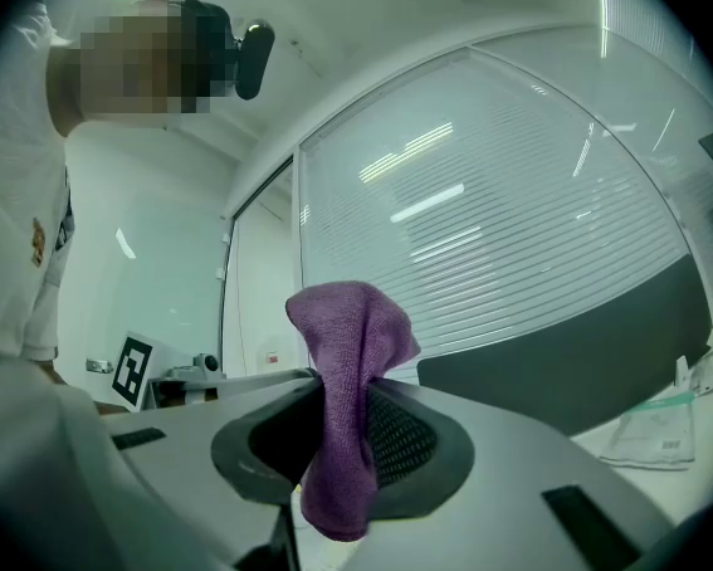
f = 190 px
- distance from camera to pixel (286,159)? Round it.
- 117 cm
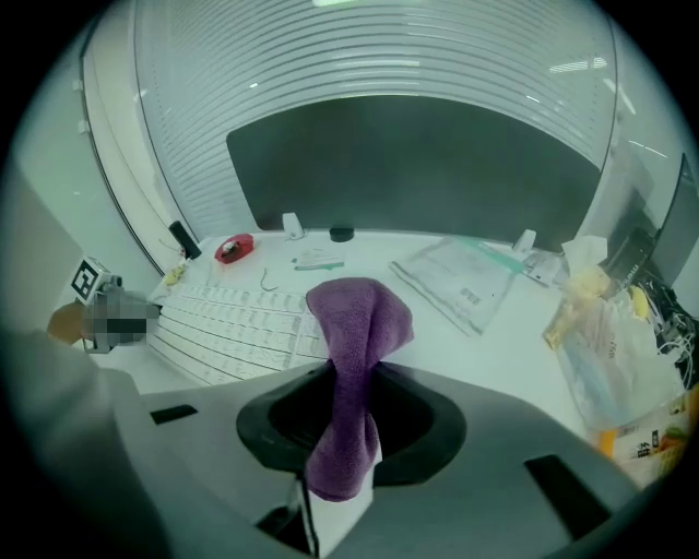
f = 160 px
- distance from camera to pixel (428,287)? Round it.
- 23 cm
